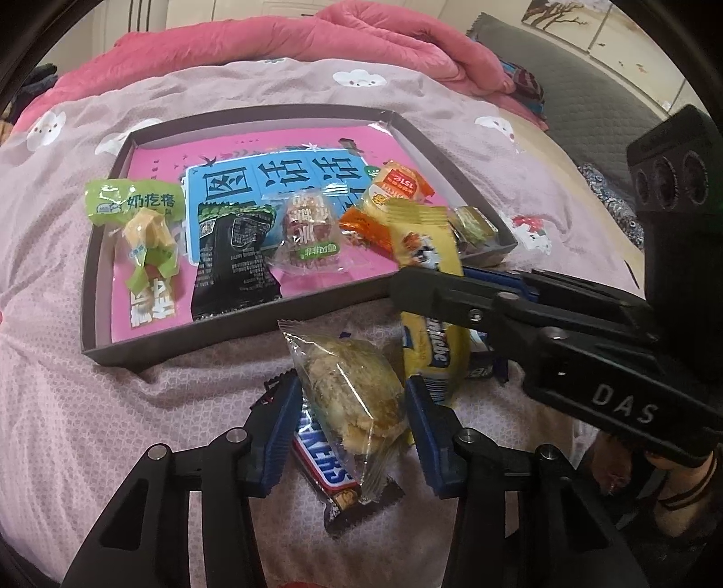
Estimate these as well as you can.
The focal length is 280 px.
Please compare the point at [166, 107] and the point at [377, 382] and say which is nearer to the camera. The point at [377, 382] is nearer the lens.
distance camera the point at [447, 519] About 116 mm from the camera.
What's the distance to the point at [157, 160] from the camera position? Its depth is about 180 mm.
